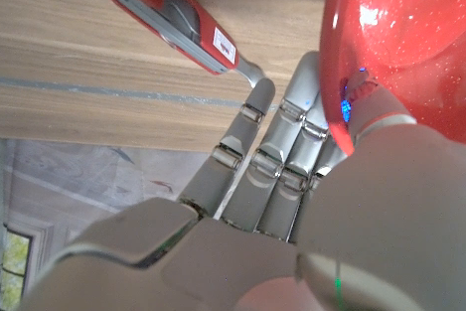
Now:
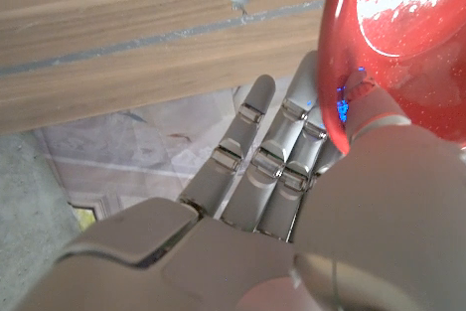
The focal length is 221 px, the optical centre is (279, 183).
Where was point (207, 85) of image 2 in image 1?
[205, 146]
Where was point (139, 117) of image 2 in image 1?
[127, 157]
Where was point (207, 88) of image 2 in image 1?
[204, 149]
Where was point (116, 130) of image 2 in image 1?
[98, 162]
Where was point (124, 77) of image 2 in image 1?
[131, 119]
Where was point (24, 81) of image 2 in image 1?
[30, 95]
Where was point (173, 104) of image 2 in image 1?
[166, 154]
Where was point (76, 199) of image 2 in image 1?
[15, 222]
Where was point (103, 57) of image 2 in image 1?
[121, 97]
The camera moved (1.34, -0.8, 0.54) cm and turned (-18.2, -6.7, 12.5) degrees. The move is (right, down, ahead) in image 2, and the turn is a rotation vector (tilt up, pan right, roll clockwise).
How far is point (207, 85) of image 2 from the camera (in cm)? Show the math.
In image 1: (205, 146)
Lens distortion: small, but non-square pixels can throw off triangulation
Estimated depth ≈ 50.1 cm
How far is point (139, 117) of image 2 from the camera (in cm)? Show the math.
In image 1: (127, 157)
Lens distortion: small, but non-square pixels can throw off triangulation
Estimated depth ≈ 54.6 cm
